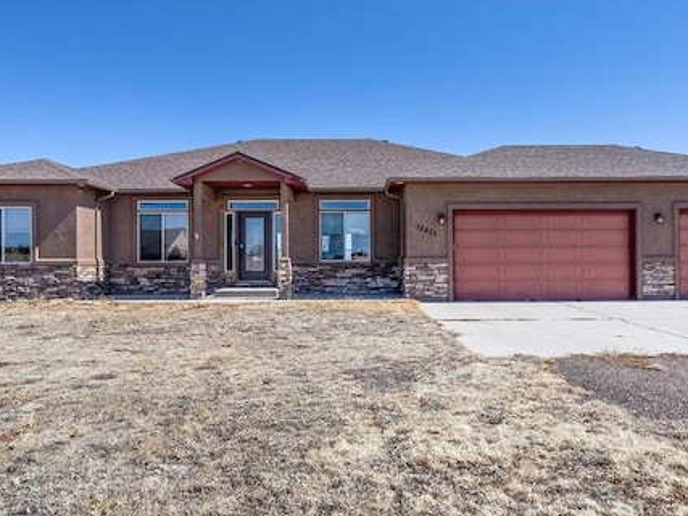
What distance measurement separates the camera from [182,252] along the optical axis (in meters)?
14.7

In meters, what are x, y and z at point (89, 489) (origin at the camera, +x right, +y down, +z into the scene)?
(-1.40, 1.28, 2.80)

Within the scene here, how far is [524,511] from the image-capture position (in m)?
2.46

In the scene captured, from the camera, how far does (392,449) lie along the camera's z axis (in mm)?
3262

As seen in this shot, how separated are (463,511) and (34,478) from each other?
2.45 metres

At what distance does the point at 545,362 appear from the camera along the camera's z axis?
5586mm

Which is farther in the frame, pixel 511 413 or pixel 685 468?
pixel 511 413

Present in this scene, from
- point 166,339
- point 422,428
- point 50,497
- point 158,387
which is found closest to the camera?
point 50,497

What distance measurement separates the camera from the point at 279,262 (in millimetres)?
13351

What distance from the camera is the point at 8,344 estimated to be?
23.6 ft

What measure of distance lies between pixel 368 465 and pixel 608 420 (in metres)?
1.97

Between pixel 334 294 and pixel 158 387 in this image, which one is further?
pixel 334 294

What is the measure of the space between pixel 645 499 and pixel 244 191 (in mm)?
13052

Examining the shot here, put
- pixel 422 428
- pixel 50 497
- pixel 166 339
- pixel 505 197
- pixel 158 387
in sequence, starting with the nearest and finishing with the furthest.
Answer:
pixel 50 497, pixel 422 428, pixel 158 387, pixel 166 339, pixel 505 197

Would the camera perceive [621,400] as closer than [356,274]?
Yes

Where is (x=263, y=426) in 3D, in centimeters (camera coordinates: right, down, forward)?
(-60, 126, 373)

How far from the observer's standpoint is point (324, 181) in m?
14.5

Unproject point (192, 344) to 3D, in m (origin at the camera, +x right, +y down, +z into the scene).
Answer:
(-2.11, 1.21, 7.03)

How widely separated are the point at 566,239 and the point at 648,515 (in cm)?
1113

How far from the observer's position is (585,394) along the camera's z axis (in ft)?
14.2

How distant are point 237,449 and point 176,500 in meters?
0.69

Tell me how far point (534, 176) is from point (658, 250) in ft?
12.4

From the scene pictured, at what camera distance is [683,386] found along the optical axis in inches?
178
